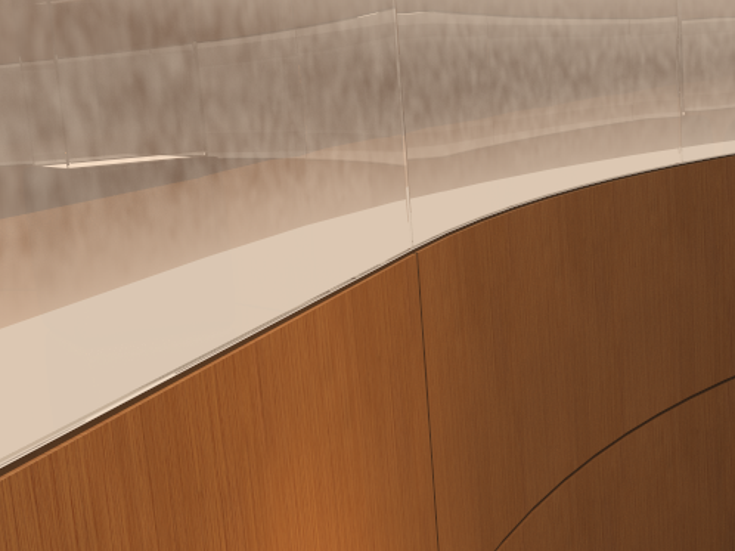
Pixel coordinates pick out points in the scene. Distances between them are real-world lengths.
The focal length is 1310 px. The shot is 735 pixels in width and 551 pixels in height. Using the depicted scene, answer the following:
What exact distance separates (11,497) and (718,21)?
7.97 feet

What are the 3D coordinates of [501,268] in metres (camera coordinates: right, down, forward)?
(0.21, -0.01, 2.06)

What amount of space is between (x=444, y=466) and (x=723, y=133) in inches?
57.9

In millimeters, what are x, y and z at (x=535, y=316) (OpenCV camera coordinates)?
(285, 70, 2211)

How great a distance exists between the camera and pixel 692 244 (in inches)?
112

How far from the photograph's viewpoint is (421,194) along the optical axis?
5.66 ft

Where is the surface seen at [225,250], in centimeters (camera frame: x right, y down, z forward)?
(-12, -2, 112)

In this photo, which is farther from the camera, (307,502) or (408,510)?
(408,510)

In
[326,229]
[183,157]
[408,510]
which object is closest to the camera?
[183,157]

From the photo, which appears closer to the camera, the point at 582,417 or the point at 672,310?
the point at 582,417

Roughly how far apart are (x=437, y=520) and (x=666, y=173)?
4.11 ft

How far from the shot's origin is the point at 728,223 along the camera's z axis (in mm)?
2964

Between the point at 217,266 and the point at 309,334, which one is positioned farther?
the point at 309,334

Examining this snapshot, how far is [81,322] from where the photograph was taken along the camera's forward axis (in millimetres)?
886

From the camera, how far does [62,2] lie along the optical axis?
881 mm

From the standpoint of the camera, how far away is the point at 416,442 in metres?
1.65

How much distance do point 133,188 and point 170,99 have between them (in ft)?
0.32

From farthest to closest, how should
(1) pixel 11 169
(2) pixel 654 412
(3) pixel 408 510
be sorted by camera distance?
(2) pixel 654 412 → (3) pixel 408 510 → (1) pixel 11 169

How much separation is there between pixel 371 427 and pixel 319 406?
17 cm

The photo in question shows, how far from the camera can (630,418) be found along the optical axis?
8.64ft

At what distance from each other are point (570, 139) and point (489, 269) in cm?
47

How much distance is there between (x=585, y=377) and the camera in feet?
7.99

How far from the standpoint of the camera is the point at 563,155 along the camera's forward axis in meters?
2.34
